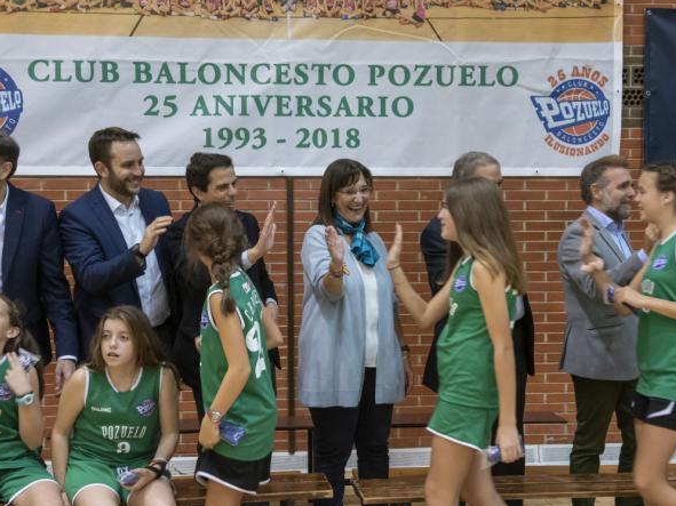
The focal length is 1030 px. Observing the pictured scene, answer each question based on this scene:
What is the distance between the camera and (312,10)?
6.11 m

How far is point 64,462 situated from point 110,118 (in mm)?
2408

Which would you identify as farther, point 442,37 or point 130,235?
point 442,37

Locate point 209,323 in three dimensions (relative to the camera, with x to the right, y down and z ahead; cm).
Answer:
(-48, 27, 387)

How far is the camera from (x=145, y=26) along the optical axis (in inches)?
237

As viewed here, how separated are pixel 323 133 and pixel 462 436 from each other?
2.85 meters

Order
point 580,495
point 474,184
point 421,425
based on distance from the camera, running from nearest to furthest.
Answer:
point 474,184 < point 580,495 < point 421,425

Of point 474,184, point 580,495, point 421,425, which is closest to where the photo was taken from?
point 474,184

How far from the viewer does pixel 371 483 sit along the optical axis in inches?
179

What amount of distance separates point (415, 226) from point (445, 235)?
242cm

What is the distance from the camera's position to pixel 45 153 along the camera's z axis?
6003 millimetres

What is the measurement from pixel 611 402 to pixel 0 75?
3.83 meters

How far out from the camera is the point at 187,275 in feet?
14.5

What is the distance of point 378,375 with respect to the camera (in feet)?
15.3

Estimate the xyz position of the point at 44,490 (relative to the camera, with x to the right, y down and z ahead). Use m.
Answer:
(-1.19, 0.97, 4.19)

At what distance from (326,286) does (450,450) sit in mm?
1058

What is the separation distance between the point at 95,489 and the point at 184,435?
209cm

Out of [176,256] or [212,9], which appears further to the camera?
[212,9]

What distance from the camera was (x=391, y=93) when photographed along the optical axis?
6.19 meters

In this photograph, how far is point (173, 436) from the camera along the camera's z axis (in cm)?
432

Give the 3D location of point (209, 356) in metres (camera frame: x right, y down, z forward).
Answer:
(-0.49, 0.39, 3.91)

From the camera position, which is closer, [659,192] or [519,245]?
[659,192]

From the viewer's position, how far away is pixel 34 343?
4431mm
